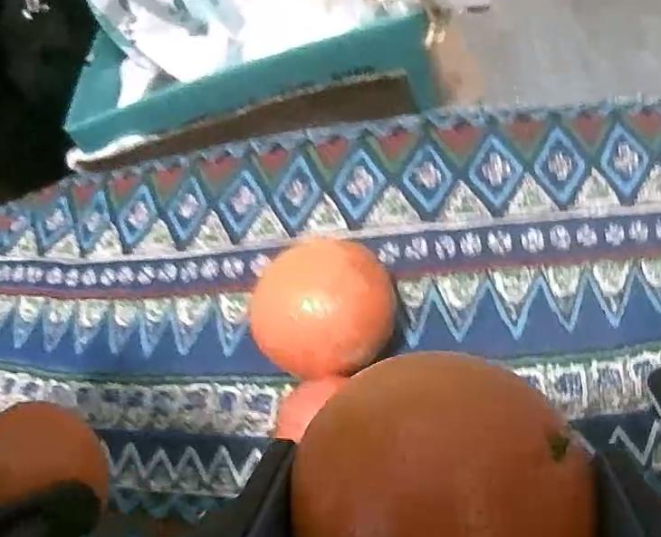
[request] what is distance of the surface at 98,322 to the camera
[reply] It's about 31 centimetres away.
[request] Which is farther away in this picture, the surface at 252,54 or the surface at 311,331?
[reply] I think the surface at 252,54.
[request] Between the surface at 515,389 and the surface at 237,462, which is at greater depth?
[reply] the surface at 237,462
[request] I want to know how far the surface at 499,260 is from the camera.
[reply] Estimated at 27 centimetres.
